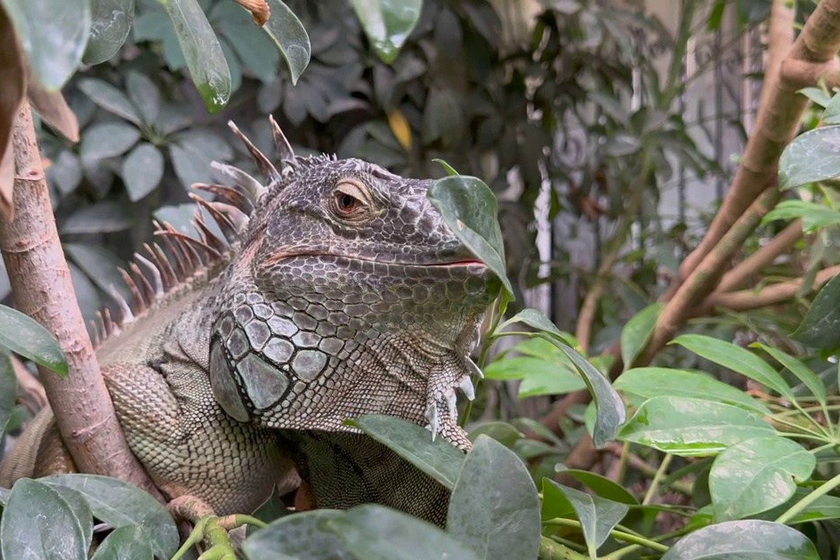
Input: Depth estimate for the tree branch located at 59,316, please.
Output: 13.6 in.
